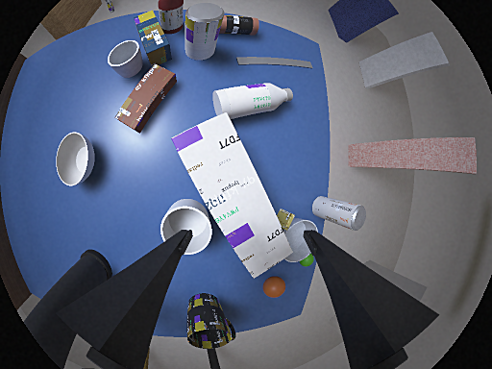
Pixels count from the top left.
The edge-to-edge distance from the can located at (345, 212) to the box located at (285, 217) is 8.3cm.
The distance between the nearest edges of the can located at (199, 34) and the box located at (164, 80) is 6.3cm.
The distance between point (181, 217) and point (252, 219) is 14.8cm.
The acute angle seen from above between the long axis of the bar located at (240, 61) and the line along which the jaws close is 15 degrees.
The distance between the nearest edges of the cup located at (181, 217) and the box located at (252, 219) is 1.0cm.
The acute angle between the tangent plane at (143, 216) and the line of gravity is 90 degrees.
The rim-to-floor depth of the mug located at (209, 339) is 11.1cm.
